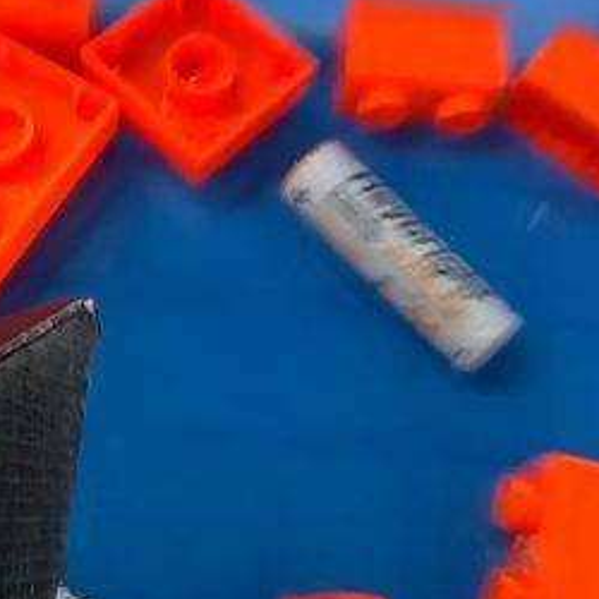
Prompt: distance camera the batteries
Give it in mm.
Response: 167

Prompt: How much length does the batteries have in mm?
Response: 49

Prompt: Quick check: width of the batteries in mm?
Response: 15

